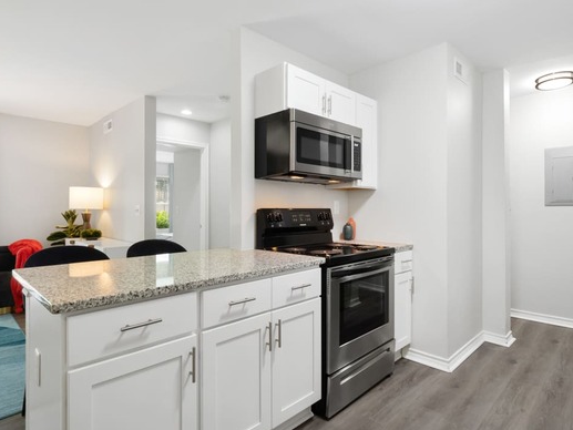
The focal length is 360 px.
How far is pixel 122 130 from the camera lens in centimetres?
467

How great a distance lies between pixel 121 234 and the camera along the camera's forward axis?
4719mm

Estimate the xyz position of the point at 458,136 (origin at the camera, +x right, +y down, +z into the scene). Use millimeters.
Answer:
(1399, -636, 2831)

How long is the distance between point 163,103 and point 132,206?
131 cm

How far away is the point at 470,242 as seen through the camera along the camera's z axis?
306 cm

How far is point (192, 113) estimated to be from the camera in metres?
4.84

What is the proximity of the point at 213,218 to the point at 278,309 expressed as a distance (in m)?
3.65

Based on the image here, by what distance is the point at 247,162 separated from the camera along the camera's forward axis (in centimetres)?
251

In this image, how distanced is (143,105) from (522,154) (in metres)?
4.31

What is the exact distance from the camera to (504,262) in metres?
3.18

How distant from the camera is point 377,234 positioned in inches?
123

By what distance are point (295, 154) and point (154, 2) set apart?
4.19ft

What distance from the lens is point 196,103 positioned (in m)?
4.39

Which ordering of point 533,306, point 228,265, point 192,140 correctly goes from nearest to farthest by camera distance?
point 228,265
point 533,306
point 192,140

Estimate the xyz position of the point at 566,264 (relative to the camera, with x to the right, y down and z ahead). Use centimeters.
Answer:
(288, 51, 353)

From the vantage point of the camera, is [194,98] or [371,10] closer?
[371,10]

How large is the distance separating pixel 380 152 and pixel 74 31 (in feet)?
8.30

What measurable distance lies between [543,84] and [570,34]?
1.06 m

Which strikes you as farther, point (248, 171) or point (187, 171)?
point (187, 171)

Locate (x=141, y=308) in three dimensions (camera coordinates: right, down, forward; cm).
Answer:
(-51, 33, 131)

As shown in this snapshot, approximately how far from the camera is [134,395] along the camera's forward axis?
51.0 inches

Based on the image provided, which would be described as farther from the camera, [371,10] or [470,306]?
[470,306]

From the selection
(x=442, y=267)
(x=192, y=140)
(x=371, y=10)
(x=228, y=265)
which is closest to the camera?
(x=228, y=265)
